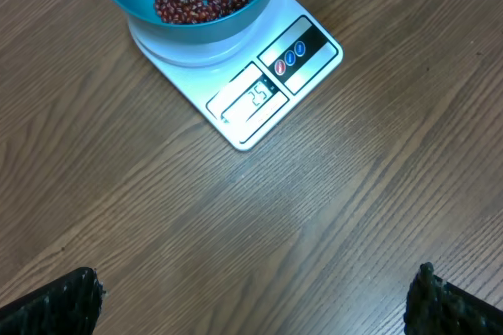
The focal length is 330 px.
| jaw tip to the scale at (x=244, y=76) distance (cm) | 26.9 |
